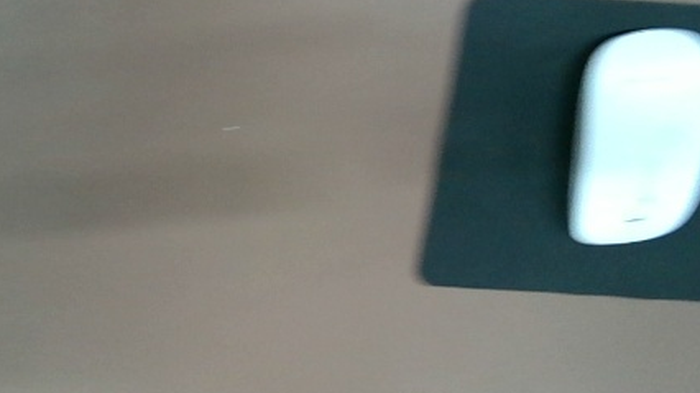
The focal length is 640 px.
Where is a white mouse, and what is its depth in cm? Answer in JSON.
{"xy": [653, 84], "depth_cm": 28.7}
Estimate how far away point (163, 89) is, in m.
0.318
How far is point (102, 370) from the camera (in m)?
0.394
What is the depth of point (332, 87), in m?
0.315
